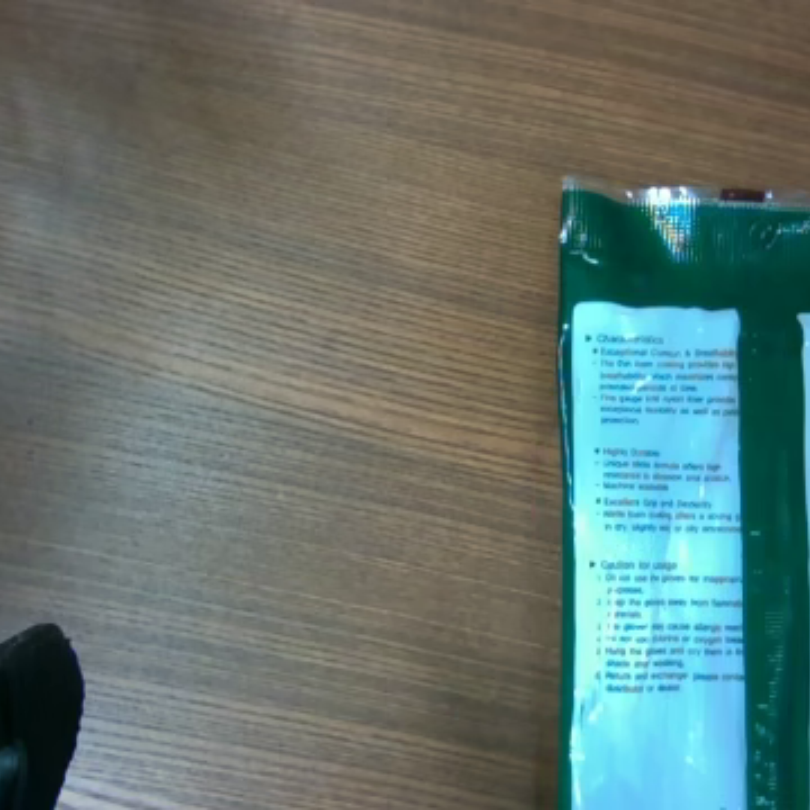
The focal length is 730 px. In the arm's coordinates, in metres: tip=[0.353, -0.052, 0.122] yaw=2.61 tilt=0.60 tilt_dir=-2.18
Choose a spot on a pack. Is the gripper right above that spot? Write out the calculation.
Pack: at (766, 349)
Where the gripper would land: (434, 577)
Offset right in the image ≈ 0.105 m
Offset up in the image ≈ 0.072 m
Image right, in the arm's axes = (cos(yaw), sin(yaw)) = (cos(2.61), sin(2.61)) = (-0.862, 0.507)
Image up, in the arm's axes = (-sin(yaw), cos(yaw)) = (-0.507, -0.862)
Move = offset right × image right + offset up × image up = 0.105 × (-0.862, 0.507) + 0.072 × (-0.507, -0.862) = (-0.127, -0.009) m
Goal = tip + move = (0.353, -0.052) + (-0.127, -0.009) = (0.226, -0.061) m
Length of the move = √((-0.127)² + (-0.009)²) = 0.127 m
Lined up (within 0.02 m)? 0.127 ≥ 0.02, so no
